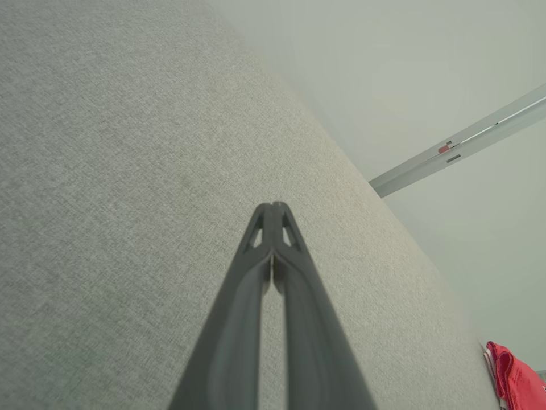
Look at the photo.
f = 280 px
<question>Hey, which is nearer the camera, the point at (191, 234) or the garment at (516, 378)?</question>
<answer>The point at (191, 234) is closer to the camera.</answer>
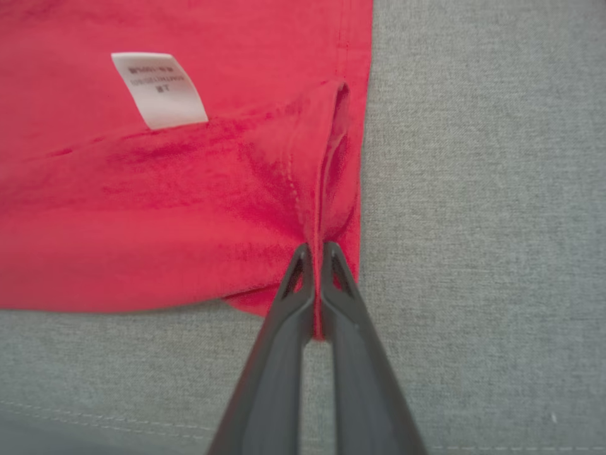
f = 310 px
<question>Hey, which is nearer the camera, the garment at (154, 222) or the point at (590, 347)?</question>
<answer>The point at (590, 347) is closer to the camera.</answer>
